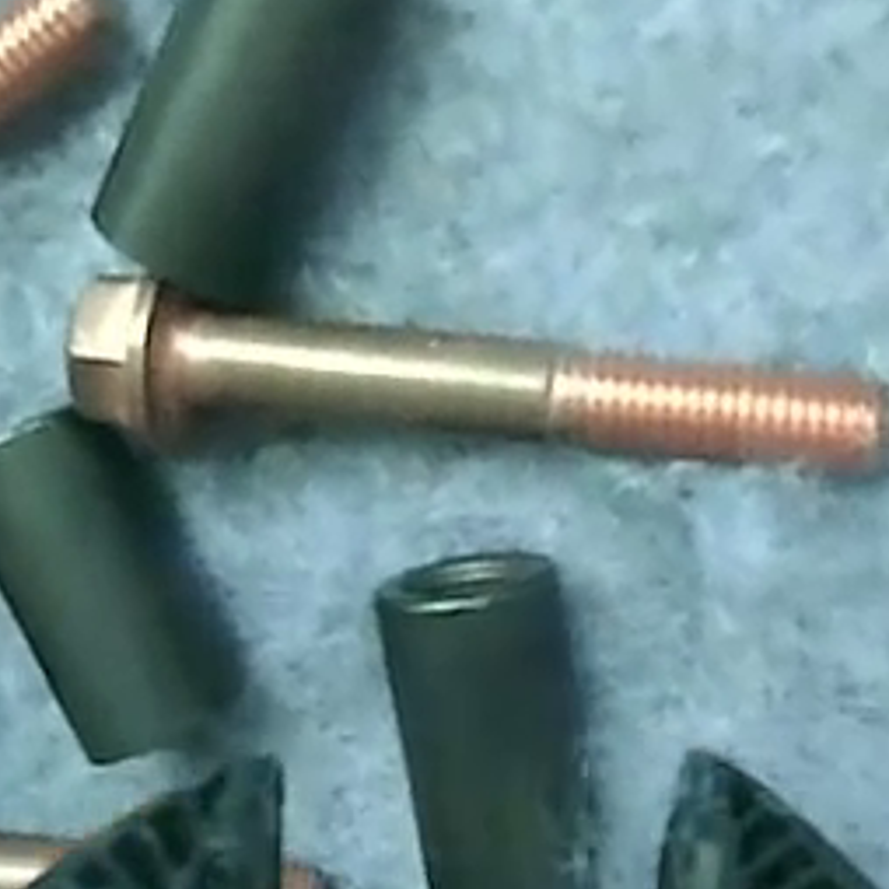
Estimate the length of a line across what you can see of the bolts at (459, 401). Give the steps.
Real size ~ 7.4 cm
Endpoints: (72, 349), (884, 459)
Size in pixels = sqrt((884 - 72)**2 + (459 - 349)**2) = 819 px
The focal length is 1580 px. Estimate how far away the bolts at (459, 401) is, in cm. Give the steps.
Distance = focal length * real size / size in pixels = 1580 * 7.4 / 819 = 14.3 cm
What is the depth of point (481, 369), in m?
0.144
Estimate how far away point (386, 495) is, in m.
0.158
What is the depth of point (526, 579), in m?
0.147
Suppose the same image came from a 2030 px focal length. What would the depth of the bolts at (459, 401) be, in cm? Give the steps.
Distance = focal length * real size / size in pixels = 2030 * 7.4 / 819 = 18.3 cm
